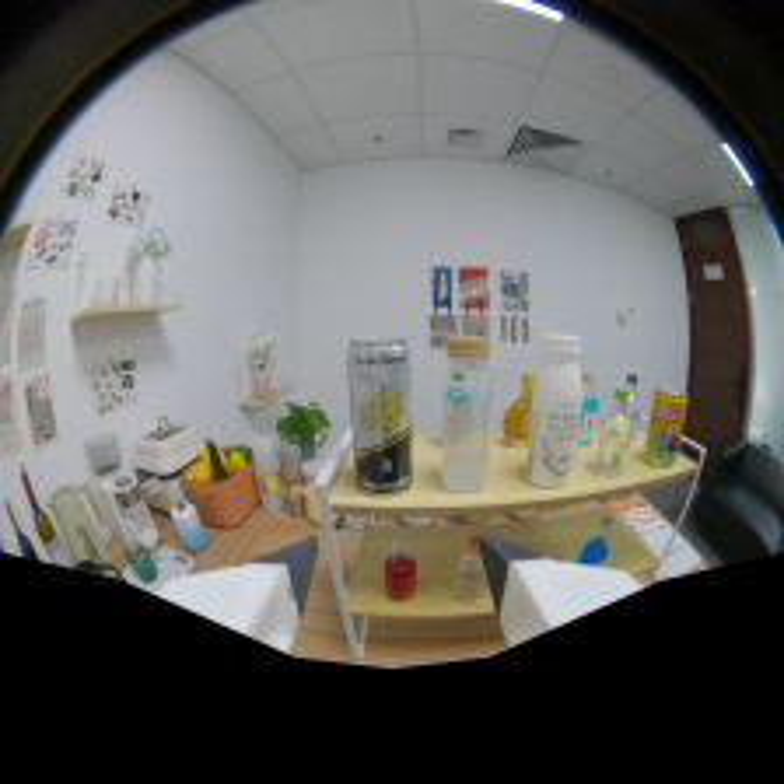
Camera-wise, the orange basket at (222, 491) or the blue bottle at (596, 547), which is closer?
blue bottle
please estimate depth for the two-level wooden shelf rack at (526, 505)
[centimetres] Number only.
25.1
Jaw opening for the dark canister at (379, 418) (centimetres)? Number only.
5.2
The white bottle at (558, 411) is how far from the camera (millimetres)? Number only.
249
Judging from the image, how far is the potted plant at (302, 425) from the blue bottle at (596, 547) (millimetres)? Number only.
1373
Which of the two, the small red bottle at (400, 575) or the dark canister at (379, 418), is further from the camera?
small red bottle
